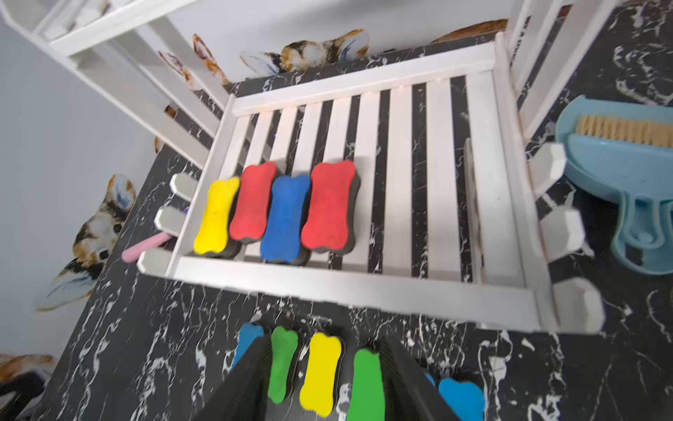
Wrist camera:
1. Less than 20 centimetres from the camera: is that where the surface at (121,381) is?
no
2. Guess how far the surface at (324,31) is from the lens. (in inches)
~18.4 inches
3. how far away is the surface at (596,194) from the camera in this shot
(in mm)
~244 millimetres
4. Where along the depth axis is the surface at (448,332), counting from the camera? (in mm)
~254 millimetres
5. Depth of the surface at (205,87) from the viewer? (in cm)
~26.7 centimetres
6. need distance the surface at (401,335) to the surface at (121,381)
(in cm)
~44.0 centimetres
